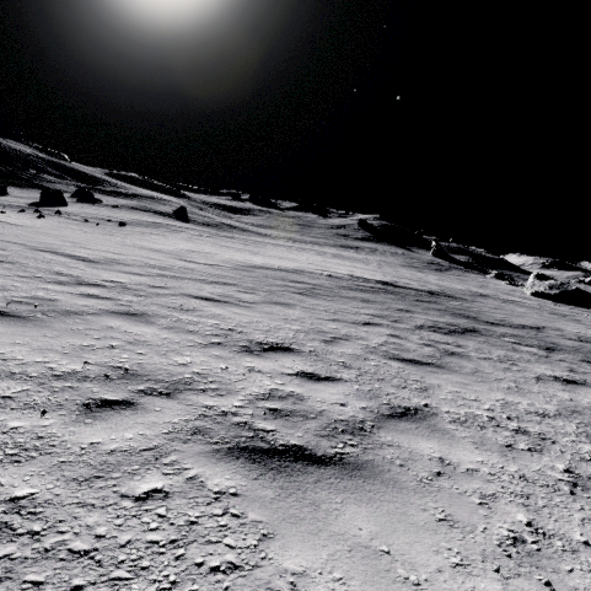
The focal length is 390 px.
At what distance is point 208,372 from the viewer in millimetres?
4123

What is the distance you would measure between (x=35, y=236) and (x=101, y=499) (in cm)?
1366

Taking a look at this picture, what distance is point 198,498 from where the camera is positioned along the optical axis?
7.10 feet

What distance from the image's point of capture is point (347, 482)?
2.59 meters

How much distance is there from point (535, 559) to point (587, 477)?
1.76 meters

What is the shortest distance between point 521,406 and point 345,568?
169 inches

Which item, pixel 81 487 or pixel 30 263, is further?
pixel 30 263

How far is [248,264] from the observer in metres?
17.2

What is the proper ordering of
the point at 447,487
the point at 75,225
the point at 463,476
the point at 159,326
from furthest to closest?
the point at 75,225 > the point at 159,326 > the point at 463,476 > the point at 447,487

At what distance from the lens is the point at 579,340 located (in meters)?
13.5

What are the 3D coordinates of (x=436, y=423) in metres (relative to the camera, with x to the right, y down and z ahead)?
(1.46, 1.32, 3.96)

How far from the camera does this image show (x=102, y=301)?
6354 millimetres

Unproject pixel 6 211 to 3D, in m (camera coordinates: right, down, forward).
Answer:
(-14.58, -4.20, 20.73)

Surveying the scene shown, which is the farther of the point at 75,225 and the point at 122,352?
the point at 75,225

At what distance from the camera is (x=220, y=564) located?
5.73ft

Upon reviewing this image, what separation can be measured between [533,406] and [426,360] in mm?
1792

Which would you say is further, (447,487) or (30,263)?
(30,263)

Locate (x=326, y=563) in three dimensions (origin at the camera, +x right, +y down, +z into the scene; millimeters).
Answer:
(151, 1285, 1860)

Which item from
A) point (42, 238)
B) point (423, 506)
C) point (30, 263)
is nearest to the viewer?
point (423, 506)

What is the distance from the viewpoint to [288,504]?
225 centimetres

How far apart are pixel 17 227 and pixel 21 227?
0.71ft

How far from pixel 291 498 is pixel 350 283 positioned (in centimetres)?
1565

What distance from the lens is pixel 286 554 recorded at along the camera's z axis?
6.14 ft
